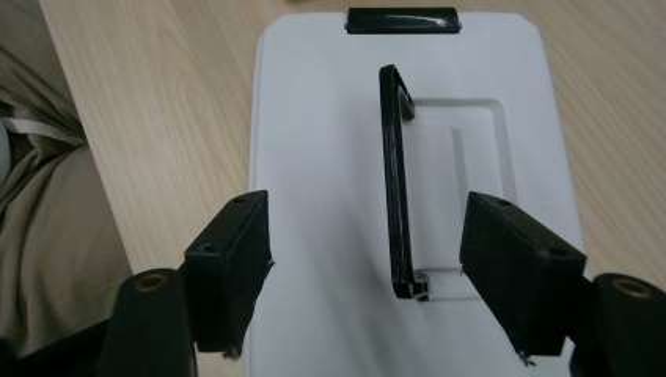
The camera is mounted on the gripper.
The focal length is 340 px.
* **depth at the surface at [421, 143]:** 0.196 meters
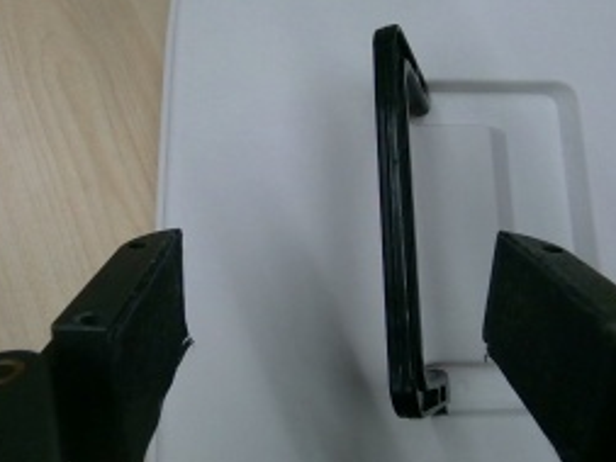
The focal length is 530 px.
* **depth at the surface at [266, 20]:** 0.195 meters
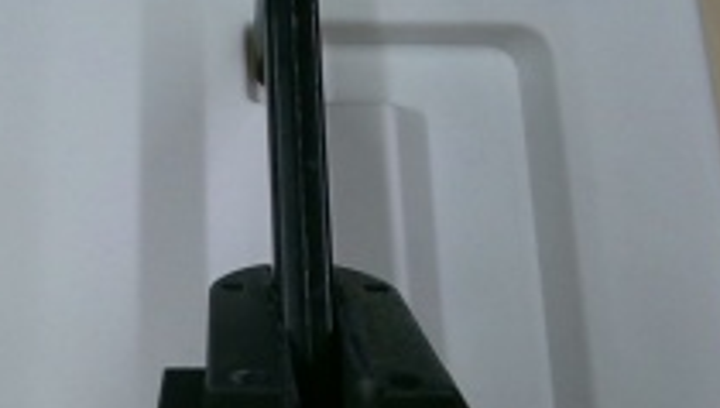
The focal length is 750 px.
* **depth at the surface at [320, 200]:** 0.094 meters
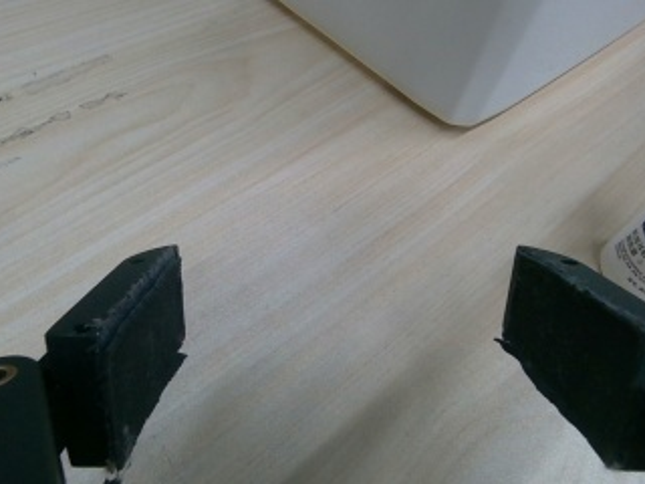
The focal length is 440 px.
* **depth at the surface at [144, 321]:** 0.073 meters
